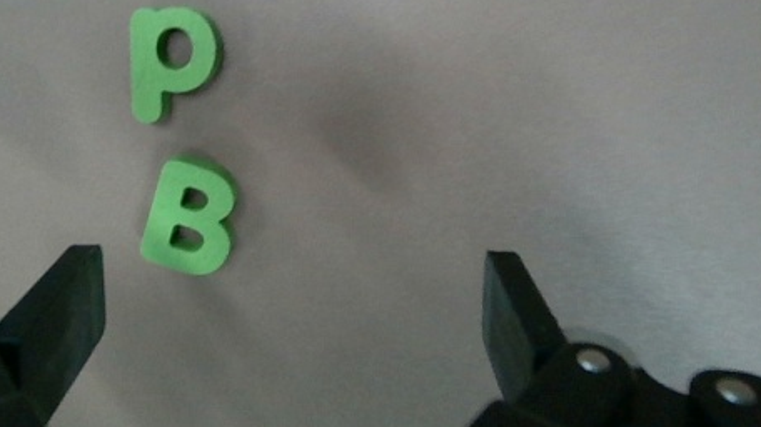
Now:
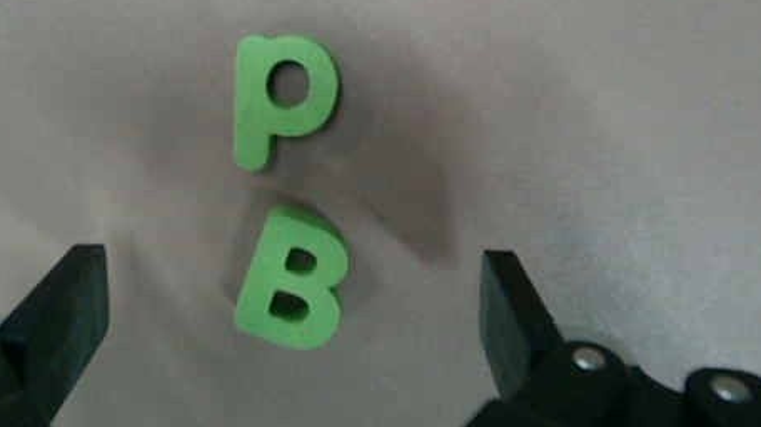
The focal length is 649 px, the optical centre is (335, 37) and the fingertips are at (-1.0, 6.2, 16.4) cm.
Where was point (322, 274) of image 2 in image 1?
[213, 209]
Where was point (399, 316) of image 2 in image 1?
[285, 245]
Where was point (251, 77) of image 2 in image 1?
[143, 42]
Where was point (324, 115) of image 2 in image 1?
[205, 75]
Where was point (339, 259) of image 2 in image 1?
[226, 196]
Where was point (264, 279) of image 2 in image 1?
[164, 215]
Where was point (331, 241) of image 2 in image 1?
[219, 180]
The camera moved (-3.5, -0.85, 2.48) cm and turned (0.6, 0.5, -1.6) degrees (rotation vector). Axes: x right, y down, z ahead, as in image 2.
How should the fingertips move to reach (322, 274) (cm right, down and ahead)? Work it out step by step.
Same point in image 1: (213, 209)
Lens distortion: small
Corrected for the turn = (213, 209) rotated by (-0.6, -0.5, 1.6) degrees = (202, 213)
Parallax in x = 202 − 322 = -120 px
Pixels from centre = 202 − 335 = -133 px
Depth = (focal length × move right − pixels from centre × move ahead) ÷ parallax = (649 × (-3.5) − (-133) × 2.48) ÷ (-120) = (-2271.5 − (-329.84)) ÷ (-120) = -1941.66 ÷ (-120) = 16.2 cm
Right of the camera = (x − centre x) × depth ÷ focal length = (322 − 335) × 16.2 ÷ 649 = -0.3 cm
Down from the camera = (y − centre y) × depth ÷ focal length = (274 − 37) × 16.2 ÷ 649 = 5.9 cm
Offset = (right, down, depth) − fingertips = (-0.3, 5.9, 16.2) − (-1.0, 6.2, 16.4) = (0.7, -0.3, -0.2) cm
Between the fingers? yes
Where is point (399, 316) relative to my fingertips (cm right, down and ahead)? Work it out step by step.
Same point in image 1: (285, 245)
Lens distortion: small
Corrected for the turn = (285, 245) rotated by (-0.6, -0.5, 1.6) degrees = (273, 251)
Parallax in x = 273 − 399 = -126 px
Pixels from centre = 273 − 335 = -62 px
Depth = (focal length × move right − pixels from centre × move ahead) ÷ parallax = (649 × (-3.5) − (-62) × 2.48) ÷ (-126) = (-2271.5 − (-153.76)) ÷ (-126) = -2117.74 ÷ (-126) = 16.8 cm
Right of the camera = (x − centre x) × depth ÷ focal length = (399 − 335) × 16.8 ÷ 649 = 1.7 cm
Down from the camera = (y − centre y) × depth ÷ focal length = (316 − 37) × 16.8 ÷ 649 = 7.2 cm
Offset = (right, down, depth) − fingertips = (1.7, 7.2, 16.8) − (-1.0, 6.2, 16.4) = (2.7, 1.0, 0.4) cm
Between the fingers? maybe
